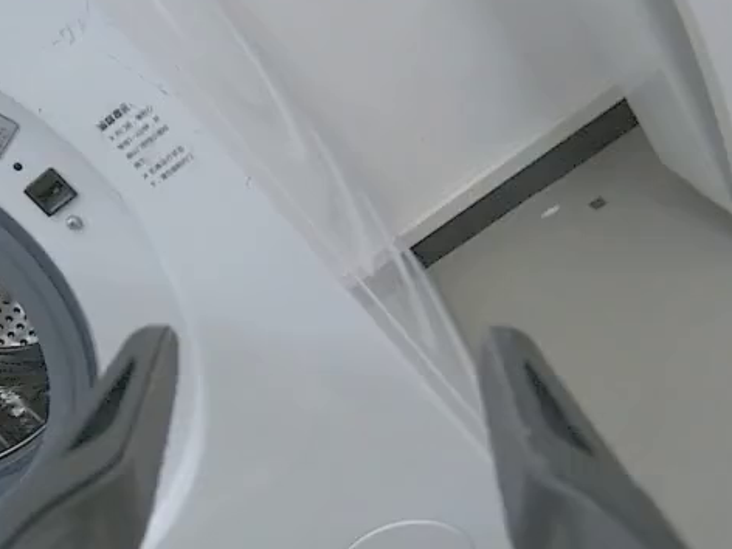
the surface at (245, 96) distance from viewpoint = 59 cm
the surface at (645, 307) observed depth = 79 cm
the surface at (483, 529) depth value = 59 cm
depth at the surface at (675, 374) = 71 cm
